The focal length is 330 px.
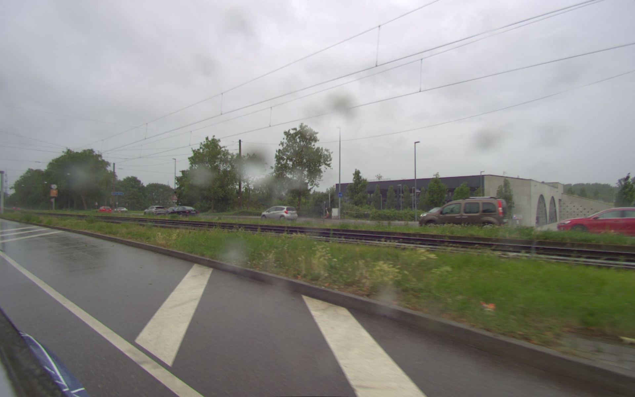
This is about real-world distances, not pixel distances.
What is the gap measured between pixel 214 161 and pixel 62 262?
1898 inches

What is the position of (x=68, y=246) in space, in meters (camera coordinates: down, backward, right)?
(1.68, -11.69, -8.66)

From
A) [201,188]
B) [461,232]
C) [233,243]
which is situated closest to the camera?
[233,243]

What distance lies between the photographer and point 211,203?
6921 centimetres

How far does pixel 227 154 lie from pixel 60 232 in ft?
127

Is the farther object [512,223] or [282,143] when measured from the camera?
[282,143]

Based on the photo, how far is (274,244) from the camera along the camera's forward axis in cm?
810

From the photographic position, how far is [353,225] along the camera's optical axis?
53.9 feet

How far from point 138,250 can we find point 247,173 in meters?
37.5

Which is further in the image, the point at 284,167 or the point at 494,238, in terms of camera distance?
the point at 284,167

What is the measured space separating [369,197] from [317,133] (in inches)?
539

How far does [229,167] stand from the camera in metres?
57.0

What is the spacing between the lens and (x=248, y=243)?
8304 mm

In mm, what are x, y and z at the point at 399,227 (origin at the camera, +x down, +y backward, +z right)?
(1348, -15227, 4011)

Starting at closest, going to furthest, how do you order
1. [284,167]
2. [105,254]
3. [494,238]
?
[105,254]
[494,238]
[284,167]

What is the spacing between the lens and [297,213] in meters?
29.8

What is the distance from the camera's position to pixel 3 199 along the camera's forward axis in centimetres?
4625

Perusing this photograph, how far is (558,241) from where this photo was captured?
35.0ft

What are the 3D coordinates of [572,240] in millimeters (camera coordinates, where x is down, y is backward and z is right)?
(1324, -10481, 8249)

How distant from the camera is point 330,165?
4041 centimetres

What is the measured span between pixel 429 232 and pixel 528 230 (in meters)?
3.46

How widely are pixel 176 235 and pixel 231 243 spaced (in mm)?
3998

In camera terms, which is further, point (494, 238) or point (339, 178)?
point (339, 178)
